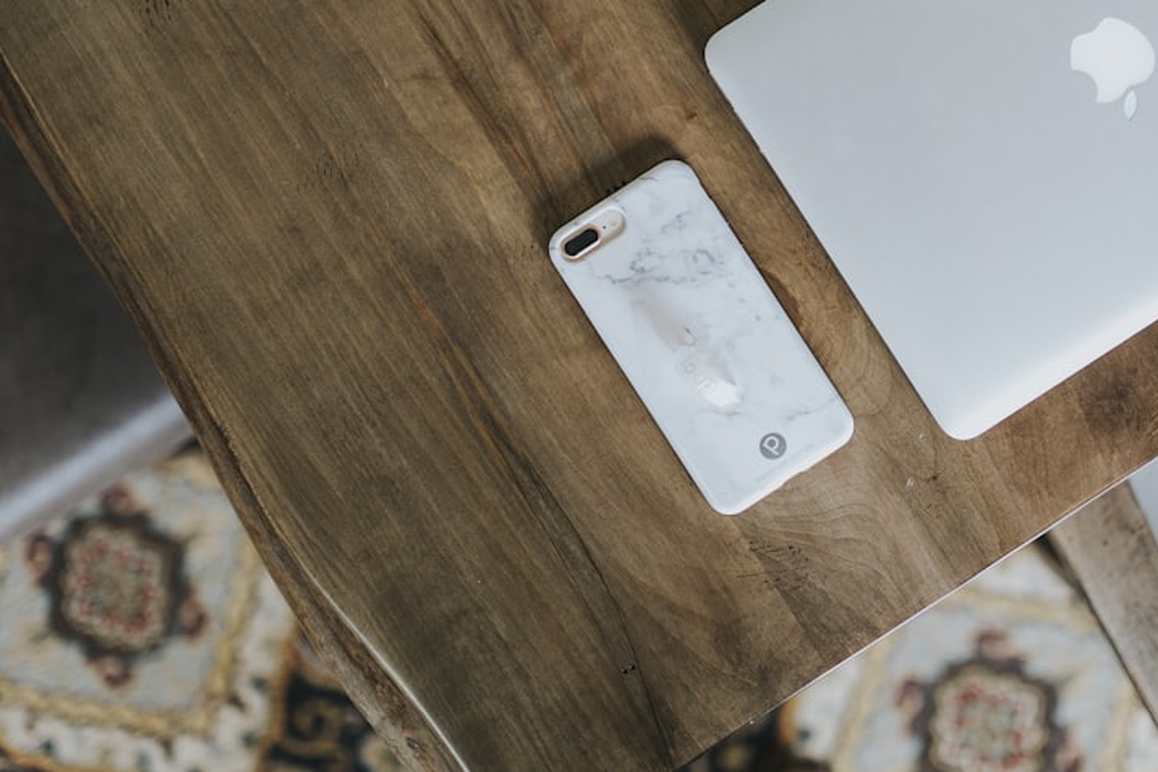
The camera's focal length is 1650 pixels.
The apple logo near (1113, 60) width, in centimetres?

Approx. 4.5 cm.

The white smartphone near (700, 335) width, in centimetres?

Approx. 8.2 cm.

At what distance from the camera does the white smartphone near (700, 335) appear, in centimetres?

Approx. 81.5 cm.

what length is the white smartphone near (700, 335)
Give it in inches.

Approx. 6.4 in.

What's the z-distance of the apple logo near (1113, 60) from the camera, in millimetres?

Approx. 792 mm.

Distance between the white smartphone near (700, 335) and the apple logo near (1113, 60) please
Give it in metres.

Approx. 0.241 m.

